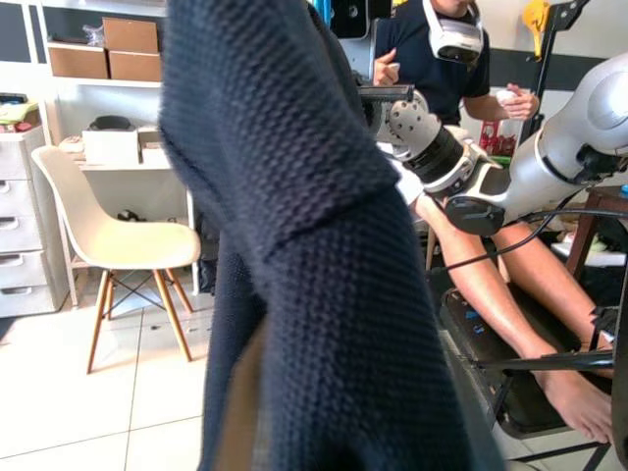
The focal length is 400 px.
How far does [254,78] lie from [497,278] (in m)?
0.993

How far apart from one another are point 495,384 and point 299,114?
929mm

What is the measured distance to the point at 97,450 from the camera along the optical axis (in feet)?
3.647

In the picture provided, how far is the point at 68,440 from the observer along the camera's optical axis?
114.1 cm

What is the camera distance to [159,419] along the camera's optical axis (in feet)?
3.994

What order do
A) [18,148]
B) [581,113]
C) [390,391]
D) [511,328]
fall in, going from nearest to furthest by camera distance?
[390,391], [581,113], [511,328], [18,148]

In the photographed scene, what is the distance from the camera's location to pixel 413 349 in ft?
0.285

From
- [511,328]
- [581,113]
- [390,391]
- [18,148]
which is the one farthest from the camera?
[18,148]

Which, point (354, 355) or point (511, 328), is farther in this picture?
point (511, 328)

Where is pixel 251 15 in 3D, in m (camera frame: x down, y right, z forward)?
(-0.050, -0.015, 0.091)

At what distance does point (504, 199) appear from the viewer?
1.301 feet

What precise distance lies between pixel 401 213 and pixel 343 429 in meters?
0.049

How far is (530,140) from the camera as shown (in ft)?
1.215

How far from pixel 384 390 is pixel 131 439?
4.342ft

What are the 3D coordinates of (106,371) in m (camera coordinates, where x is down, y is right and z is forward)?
(0.490, -0.759, 1.435)

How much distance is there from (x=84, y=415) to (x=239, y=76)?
146.6cm

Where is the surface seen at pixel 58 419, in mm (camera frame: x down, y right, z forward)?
(559, -787, 1212)

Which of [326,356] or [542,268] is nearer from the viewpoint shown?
[326,356]

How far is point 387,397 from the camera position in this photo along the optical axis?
78mm

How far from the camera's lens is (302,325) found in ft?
0.286

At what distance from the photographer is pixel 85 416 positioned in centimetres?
122.8

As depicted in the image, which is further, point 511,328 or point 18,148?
point 18,148

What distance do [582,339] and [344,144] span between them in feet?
3.518
